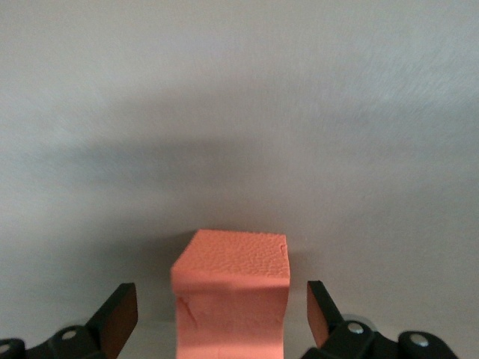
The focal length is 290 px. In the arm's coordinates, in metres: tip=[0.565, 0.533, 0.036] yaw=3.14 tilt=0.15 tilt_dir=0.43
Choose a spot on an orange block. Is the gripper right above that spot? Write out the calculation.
Orange block: at (230, 295)
Spot straight below the gripper: (222, 286)
Gap right in the image ≈ 0.009 m
Gap up in the image ≈ 0.007 m (as if seen from straight overhead; perspective puts the point's pixel below the landing spot)
Image right, in the arm's axes = (cos(yaw), sin(yaw)) = (cos(3.14), sin(3.14)) = (-1.000, 0.002)
Image up, in the arm's axes = (-sin(yaw), cos(yaw)) = (-0.002, -1.000)
Move = gap right × image right + gap up × image up = 0.009 × (-1.000, 0.002) + 0.007 × (-0.002, -1.000) = (-0.009, -0.007) m
Goal = tip + move = (0.565, 0.533) + (-0.009, -0.007) = (0.556, 0.526) m
Distance to move = √((-0.009)² + (-0.007)²) = 0.011 m
Lined up (within 0.02 m)? 0.011 < 0.02, so yes
